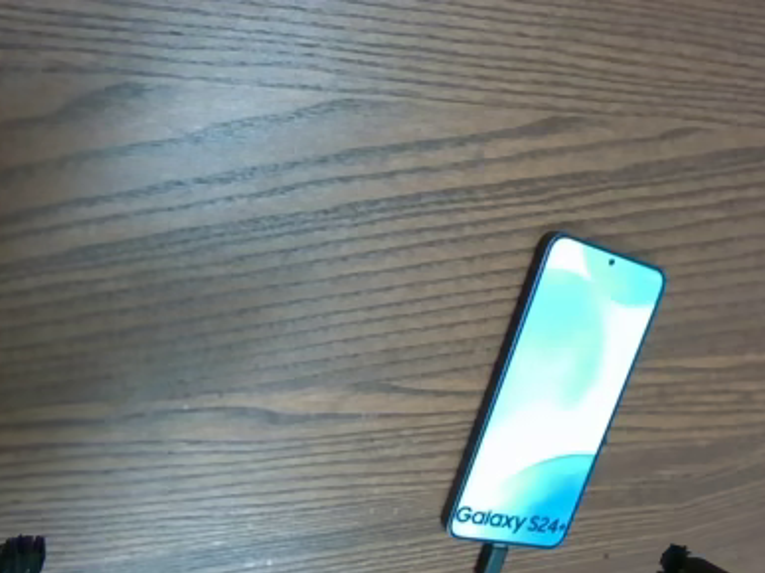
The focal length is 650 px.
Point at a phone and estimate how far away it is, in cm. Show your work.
Location: (592, 289)
Endpoints: (499, 542), (607, 251)
Apparent size = √((607 - 499)² + (542 - 251)²) = 310 px
Real size ≈ 15.5 cm
Depth = focal length · real size / apparent size = 650 · 15.5 / 310 = 32.5 cm
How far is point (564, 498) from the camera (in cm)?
33.8
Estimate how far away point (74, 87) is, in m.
0.219
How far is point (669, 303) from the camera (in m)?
0.339
